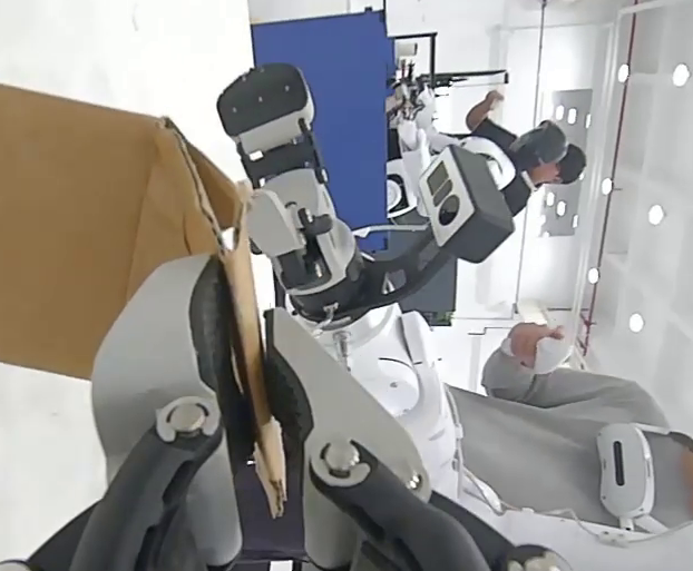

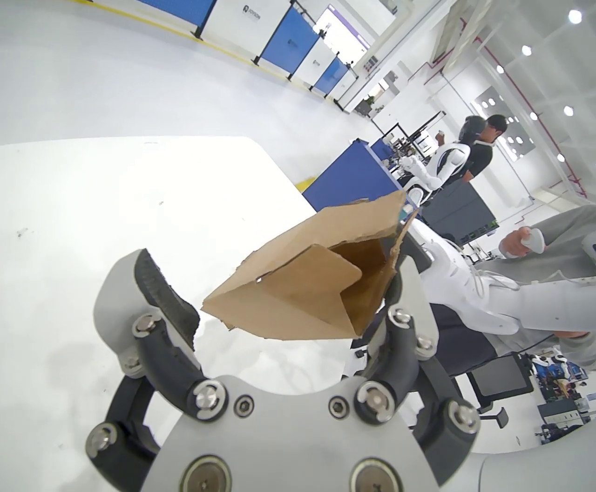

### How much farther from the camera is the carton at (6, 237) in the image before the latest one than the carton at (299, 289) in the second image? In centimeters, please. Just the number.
3.4

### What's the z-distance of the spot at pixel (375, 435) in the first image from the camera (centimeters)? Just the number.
9.2

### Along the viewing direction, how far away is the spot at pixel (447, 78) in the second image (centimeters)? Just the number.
527.0

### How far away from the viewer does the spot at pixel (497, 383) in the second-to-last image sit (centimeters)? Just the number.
112.0

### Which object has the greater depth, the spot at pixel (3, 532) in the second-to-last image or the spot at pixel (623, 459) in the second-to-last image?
spot at pixel (623, 459) in the second-to-last image

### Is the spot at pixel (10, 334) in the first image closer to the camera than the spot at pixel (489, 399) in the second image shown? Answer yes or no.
yes

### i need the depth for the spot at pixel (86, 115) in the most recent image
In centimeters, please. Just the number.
109.0

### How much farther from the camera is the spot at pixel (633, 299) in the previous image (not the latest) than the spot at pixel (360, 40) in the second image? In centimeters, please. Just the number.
206.6

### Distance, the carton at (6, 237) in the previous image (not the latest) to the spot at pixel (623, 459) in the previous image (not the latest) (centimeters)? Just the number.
98.9

